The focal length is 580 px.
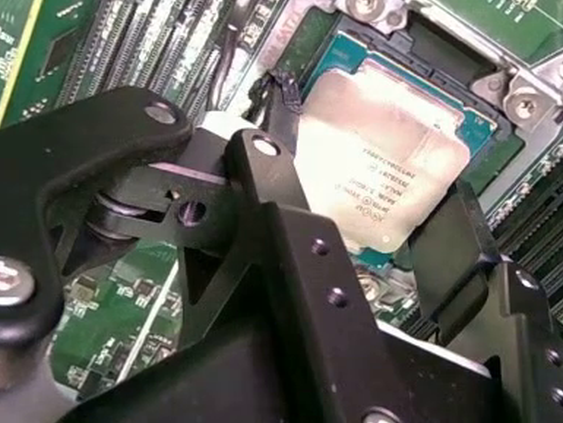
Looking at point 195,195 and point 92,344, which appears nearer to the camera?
point 195,195

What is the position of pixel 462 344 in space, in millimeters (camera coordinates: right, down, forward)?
(35, 26, 111)

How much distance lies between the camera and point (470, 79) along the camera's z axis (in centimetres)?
14.0

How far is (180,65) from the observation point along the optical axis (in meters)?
0.146

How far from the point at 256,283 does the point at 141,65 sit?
0.081 m

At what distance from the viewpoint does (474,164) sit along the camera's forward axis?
0.494ft

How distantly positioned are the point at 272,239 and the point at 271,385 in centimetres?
2.2

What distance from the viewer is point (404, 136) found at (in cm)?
13.7

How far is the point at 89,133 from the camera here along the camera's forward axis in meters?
0.091

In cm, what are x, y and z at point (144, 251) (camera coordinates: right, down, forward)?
(-4.2, 1.2, 18.4)

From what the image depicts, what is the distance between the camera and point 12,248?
0.220ft

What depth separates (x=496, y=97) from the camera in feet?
0.461

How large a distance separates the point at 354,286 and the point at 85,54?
0.327 feet

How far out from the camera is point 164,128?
102 mm

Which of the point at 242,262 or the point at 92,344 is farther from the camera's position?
the point at 92,344

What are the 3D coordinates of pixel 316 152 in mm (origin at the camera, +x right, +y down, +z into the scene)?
(9, -14, 141)

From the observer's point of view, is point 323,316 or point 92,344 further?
point 92,344

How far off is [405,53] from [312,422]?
0.099 metres

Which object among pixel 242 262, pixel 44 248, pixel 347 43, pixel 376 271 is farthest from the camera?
pixel 376 271

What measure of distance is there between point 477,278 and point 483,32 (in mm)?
59

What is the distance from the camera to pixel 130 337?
20.5cm

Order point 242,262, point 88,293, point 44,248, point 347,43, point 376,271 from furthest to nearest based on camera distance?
point 88,293
point 376,271
point 347,43
point 242,262
point 44,248
